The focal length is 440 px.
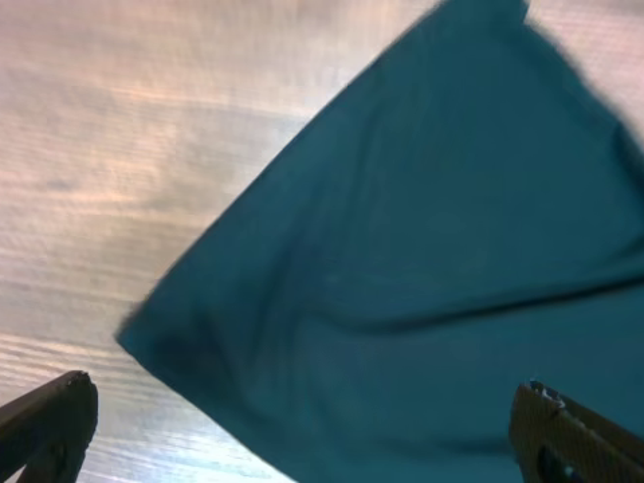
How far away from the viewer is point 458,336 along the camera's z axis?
36.8 cm

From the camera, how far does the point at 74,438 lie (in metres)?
0.086

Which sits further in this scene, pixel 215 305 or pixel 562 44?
pixel 562 44

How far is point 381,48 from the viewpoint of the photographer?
369 millimetres

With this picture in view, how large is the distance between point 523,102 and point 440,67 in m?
0.080

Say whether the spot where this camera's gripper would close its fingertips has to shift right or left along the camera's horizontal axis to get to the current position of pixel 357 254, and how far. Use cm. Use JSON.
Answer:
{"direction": "right", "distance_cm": 3.3}

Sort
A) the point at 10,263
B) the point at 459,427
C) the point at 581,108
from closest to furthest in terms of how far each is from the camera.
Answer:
the point at 10,263
the point at 459,427
the point at 581,108

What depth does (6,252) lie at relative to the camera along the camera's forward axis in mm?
324

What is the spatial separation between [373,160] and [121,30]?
0.229 meters

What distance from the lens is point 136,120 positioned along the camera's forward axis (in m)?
0.341

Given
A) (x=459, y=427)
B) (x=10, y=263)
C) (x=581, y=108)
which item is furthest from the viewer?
(x=581, y=108)

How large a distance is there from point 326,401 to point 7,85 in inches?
13.96

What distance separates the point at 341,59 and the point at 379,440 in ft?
1.034

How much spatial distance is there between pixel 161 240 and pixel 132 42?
161mm

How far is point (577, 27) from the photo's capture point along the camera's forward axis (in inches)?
15.46

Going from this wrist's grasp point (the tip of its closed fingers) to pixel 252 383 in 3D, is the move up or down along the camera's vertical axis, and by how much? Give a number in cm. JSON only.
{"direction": "down", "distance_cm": 7.8}

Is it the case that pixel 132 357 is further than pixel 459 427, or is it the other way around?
pixel 459 427

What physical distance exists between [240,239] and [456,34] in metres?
0.255

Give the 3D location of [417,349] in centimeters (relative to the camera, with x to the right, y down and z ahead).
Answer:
(7.9, 8.9, 36.3)

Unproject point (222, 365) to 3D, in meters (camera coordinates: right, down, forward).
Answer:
(-0.079, 0.098, 0.341)

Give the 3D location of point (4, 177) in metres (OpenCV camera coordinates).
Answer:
(-0.246, -0.049, 0.326)

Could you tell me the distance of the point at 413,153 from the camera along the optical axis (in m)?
0.368

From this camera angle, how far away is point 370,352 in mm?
357

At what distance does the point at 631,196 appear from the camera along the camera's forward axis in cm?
39.3

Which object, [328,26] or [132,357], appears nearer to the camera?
[132,357]

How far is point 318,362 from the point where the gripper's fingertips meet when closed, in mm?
263

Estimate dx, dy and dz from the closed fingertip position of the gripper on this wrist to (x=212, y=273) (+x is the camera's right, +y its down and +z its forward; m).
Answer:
(-0.083, -0.009, 0.248)
